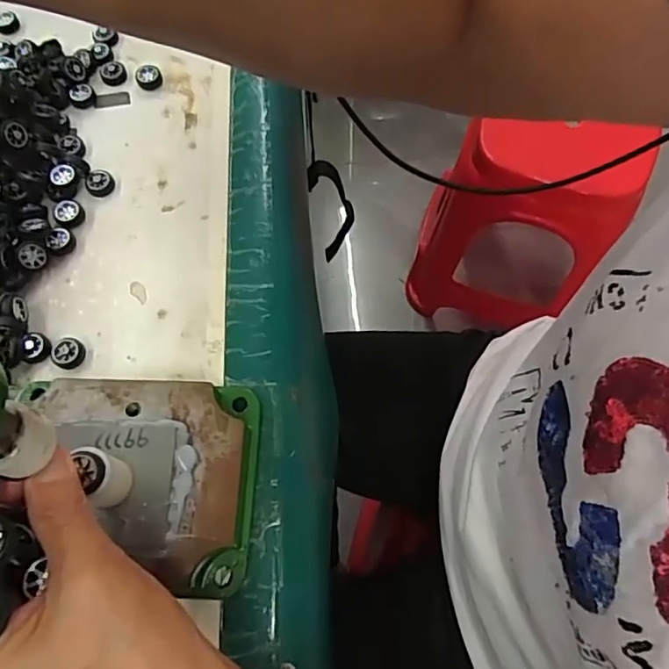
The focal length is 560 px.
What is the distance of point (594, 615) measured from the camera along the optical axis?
0.823ft

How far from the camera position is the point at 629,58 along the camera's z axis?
214mm

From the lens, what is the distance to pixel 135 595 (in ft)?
0.658

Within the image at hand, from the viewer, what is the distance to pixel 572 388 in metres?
0.266

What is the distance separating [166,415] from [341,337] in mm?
341

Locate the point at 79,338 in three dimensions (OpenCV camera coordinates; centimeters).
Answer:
(-16.6, 0.3, 36.8)

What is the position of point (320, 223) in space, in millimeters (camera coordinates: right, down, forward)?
(-32, -264, 1339)

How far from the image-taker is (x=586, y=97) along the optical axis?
0.764 ft

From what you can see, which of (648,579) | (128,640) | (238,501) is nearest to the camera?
(128,640)

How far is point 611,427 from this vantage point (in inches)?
9.14

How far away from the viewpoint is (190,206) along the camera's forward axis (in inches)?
16.01

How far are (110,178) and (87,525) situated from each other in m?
0.282

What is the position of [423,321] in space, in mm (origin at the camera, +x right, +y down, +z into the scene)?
(197, -28, 1249)

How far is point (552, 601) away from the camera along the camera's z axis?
0.312 metres

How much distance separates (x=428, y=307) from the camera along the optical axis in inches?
48.03

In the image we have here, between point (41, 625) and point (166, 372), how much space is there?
0.606 feet

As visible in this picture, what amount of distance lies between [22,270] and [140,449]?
165 millimetres

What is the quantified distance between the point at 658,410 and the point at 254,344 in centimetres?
23.1

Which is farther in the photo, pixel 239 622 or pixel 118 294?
pixel 118 294

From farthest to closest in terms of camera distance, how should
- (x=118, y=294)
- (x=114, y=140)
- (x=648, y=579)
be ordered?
(x=114, y=140), (x=118, y=294), (x=648, y=579)

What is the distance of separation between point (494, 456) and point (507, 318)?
0.756m

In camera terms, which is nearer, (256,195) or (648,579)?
(648,579)

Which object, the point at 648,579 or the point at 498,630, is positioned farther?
the point at 498,630
